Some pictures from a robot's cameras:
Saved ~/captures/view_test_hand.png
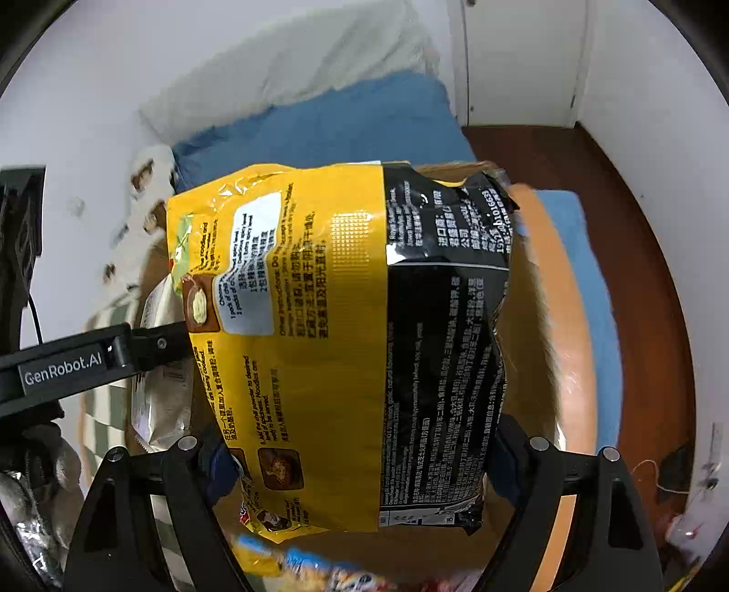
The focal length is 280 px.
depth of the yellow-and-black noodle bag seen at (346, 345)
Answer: ~6.6 centimeters
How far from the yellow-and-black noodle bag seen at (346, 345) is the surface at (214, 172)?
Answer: ~133.9 centimeters
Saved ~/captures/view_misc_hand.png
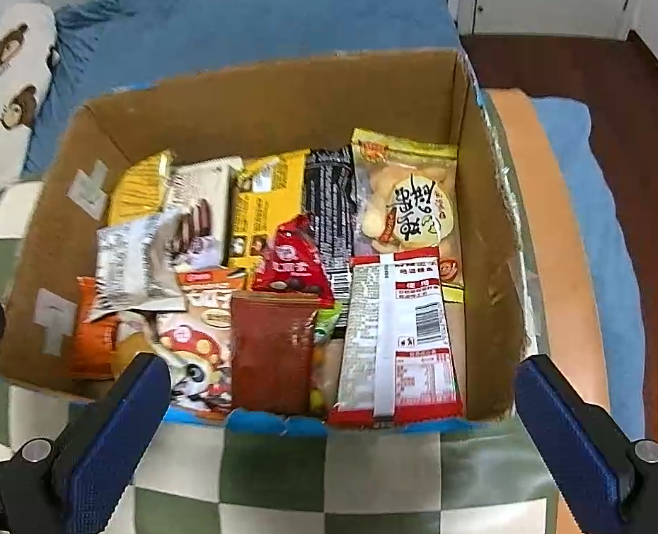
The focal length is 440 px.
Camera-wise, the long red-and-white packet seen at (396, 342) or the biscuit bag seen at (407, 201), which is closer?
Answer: the long red-and-white packet
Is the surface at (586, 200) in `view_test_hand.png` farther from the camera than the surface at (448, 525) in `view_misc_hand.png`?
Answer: yes
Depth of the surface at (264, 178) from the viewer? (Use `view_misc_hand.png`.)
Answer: ~36.4 centimeters
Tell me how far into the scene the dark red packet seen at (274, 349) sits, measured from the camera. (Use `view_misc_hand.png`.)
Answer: ~29.5 centimeters
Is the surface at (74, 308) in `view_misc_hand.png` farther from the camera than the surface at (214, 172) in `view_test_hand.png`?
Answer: no
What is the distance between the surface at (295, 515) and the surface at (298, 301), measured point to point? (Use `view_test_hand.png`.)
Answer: ~8.6 centimeters
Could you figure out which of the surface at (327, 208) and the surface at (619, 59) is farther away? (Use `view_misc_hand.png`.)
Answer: the surface at (619, 59)
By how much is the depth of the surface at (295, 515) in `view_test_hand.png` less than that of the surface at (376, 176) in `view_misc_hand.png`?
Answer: 25.8 centimeters
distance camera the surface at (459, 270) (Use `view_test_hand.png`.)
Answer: ~6.1 centimeters
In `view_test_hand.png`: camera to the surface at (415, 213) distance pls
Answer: ~6.3 centimeters
